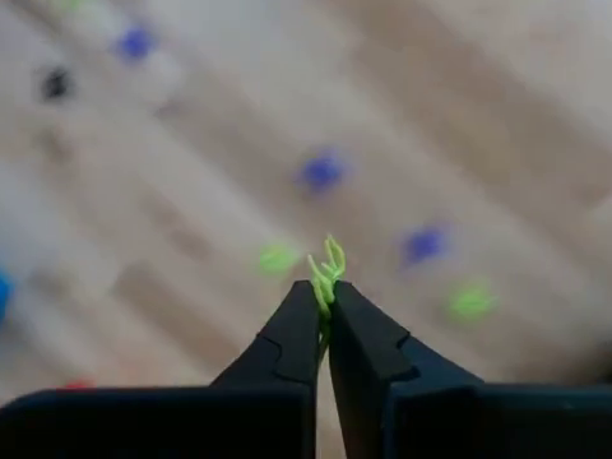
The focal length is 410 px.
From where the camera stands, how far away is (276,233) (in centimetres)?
28.8

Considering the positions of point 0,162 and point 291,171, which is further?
point 0,162

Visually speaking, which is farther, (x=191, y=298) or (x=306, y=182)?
(x=191, y=298)

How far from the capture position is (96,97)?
0.29 metres

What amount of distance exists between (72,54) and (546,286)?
359 mm

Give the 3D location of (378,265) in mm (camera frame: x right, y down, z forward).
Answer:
(48, 24, 278)

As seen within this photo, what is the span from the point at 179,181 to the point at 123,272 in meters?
0.09

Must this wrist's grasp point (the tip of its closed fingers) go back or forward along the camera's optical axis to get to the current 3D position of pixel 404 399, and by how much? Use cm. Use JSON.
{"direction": "back", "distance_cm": 5.5}

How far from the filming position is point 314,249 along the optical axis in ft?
0.93

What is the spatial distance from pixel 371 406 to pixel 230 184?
238 mm

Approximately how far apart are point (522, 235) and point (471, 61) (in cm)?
10.8

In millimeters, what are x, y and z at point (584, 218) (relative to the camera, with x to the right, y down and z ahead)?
(163, -6, 248)

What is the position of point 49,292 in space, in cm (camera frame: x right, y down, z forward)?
(-21.7, 5.3, 33.8)

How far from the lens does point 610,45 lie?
0.753 feet

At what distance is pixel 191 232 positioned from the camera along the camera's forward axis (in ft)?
0.98

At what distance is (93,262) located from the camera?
1.058ft

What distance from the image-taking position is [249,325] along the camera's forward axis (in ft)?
1.00

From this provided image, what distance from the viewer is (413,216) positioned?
0.877ft

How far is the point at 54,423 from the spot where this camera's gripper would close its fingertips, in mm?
81

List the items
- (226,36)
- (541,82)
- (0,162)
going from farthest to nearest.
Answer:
(0,162), (226,36), (541,82)

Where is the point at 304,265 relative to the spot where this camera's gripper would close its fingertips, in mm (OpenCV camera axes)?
(-7, 7, 179)

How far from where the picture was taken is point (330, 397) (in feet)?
1.00

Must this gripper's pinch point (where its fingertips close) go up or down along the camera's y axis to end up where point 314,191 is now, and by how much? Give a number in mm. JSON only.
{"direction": "up", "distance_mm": 44}

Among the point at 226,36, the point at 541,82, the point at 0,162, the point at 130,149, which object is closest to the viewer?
the point at 541,82

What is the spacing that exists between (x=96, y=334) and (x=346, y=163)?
9.79 inches

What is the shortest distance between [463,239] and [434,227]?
19 mm
